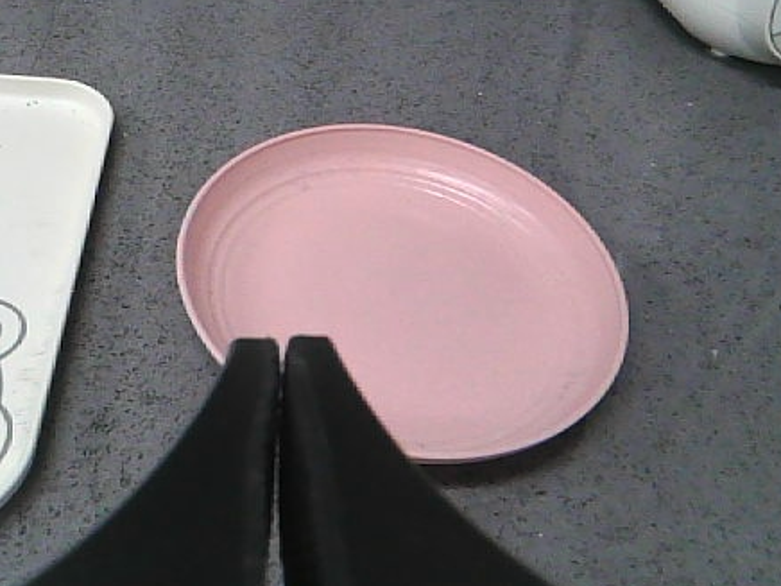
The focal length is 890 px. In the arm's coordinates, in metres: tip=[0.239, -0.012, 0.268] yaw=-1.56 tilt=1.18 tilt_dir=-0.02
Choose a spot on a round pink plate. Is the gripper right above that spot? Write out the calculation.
Round pink plate: at (466, 294)
Where the gripper would land: below the picture
Offset right in the picture ≈ 0.104 m
Offset up in the picture ≈ 0.192 m
Picture right, in the arm's axes = (cos(yaw), sin(yaw)) = (cos(-1.56), sin(-1.56)) = (0.011, -1.000)
Picture up, in the arm's axes = (-sin(yaw), cos(yaw)) = (1.000, 0.011)
Move = offset right · picture right + offset up · picture up = 0.104 · (0.011, -1.000) + 0.192 · (1.000, 0.011) = (0.193, -0.102) m
Target = tip + move = (0.239, -0.012) + (0.193, -0.102) = (0.432, -0.114) m
Length of the move = √(0.193² + (-0.102)²) = 0.218 m
Lined up (within 0.02 m)? 0.218 ≥ 0.02, so no
